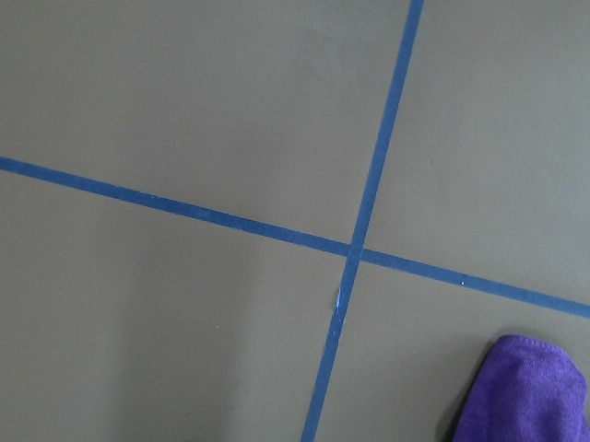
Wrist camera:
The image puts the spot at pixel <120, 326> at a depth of 12.8in.
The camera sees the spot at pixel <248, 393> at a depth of 12.8in.
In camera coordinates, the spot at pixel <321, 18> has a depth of 13.1in.
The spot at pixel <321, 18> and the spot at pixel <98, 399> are 13.3in apart.
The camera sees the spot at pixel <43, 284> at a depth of 12.7in.
